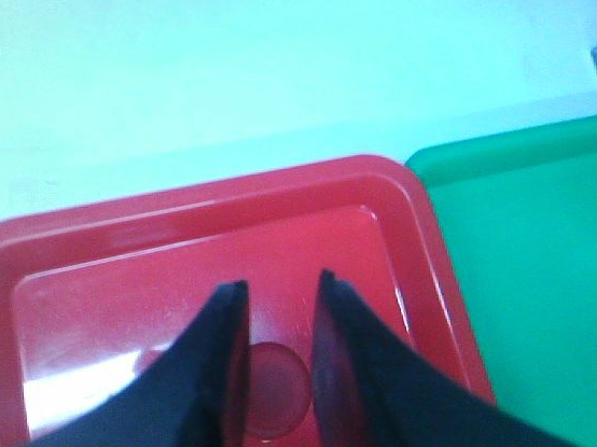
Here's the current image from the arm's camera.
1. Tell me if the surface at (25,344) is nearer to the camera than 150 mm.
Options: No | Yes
No
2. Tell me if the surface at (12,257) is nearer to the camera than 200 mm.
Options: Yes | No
No
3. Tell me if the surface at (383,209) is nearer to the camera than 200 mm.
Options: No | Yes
No
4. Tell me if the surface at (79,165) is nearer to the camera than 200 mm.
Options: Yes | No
No
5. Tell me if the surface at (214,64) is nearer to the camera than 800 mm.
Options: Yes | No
Yes
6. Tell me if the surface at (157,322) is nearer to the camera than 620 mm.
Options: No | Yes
Yes
